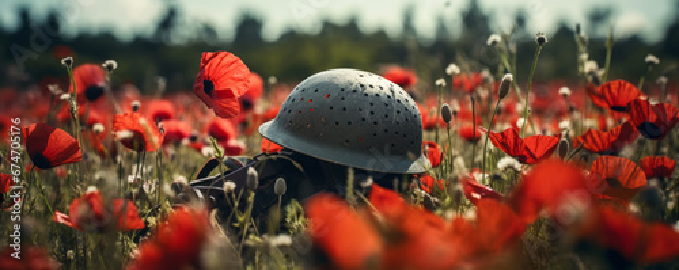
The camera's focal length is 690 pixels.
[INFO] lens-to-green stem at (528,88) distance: 44.5 in
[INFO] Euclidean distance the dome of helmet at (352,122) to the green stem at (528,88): 11.5 in
